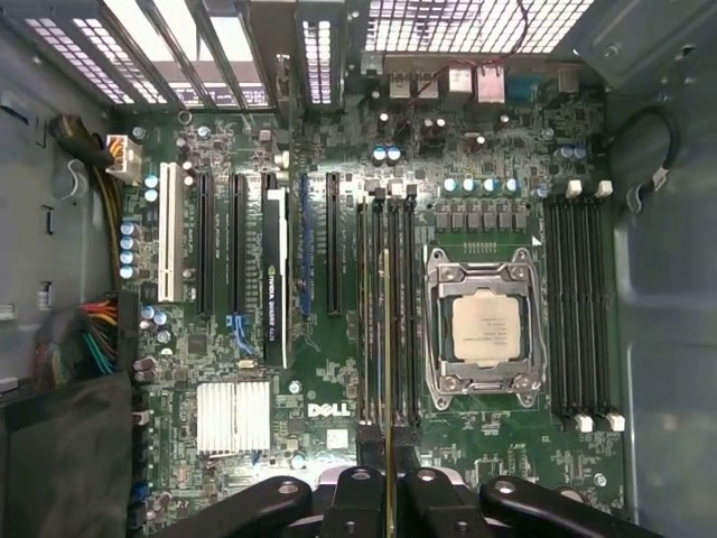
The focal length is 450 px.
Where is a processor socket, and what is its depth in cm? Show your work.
Pixel: (484, 325)
Opposite edges: (481, 262), (485, 393)
Apparent size = sqrt((485 - 481)^2 + (393 - 262)^2) = 131 px
Real size ≈ 8.3 cm
Distance = focal length * real size / apparent size = 450 * 8.3 / 131 = 28.5 cm
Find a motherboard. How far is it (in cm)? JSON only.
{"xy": [337, 382], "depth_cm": 28.2}
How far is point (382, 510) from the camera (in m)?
0.100
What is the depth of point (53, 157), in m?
0.227
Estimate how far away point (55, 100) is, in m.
0.229
